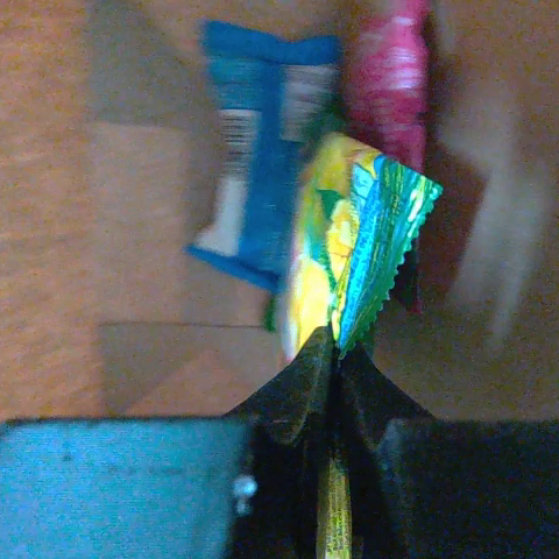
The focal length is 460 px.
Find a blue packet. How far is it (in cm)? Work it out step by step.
Pixel: (274, 84)
Edge pixels: (240, 277), (273, 35)
Size in pixels = √((273 - 240)² + (277 - 35)²) = 244 px
Real size ≈ 10.7 cm
Depth = focal length × real size / size in pixels = 460 × 10.7 / 244 = 20.2 cm
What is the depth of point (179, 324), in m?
0.24
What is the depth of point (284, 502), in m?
0.05
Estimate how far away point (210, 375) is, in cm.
25.8
